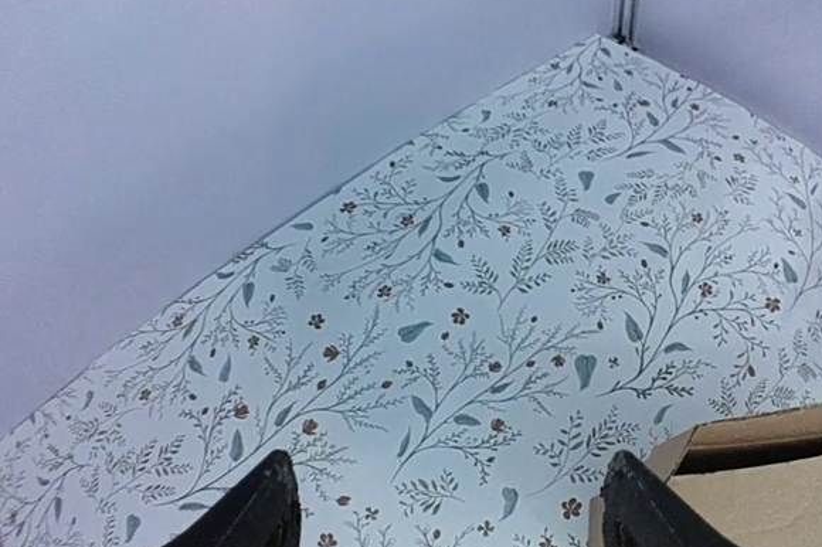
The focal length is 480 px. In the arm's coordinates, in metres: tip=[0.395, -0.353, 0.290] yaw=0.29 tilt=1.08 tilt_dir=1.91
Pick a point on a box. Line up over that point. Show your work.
Box: at (804, 486)
Spot straight below the gripper: (489, 528)
Gap right in the picture ≈ 0.152 m
Gap up in the picture ≈ -0.011 m (measured parallel to the ground, though from here the point appears above the landing spot)
Picture right, in the arm's axes = (cos(yaw), sin(yaw)) = (cos(0.29), sin(0.29)) = (0.958, 0.286)
Picture up, in the arm's axes = (-sin(yaw), cos(yaw)) = (-0.286, 0.958)
Move = gap right * picture right + gap up * picture up = 0.152 * (0.958, 0.286) + (-0.011) * (-0.286, 0.958) = (0.149, 0.033) m
Goal = tip + move = (0.395, -0.353) + (0.149, 0.033) = (0.544, -0.320) m
Length of the move = sqrt(0.149^2 + 0.033^2) = 0.153 m
Lined up before the move (within 0.02 m)? 0.153 >= 0.02, so no
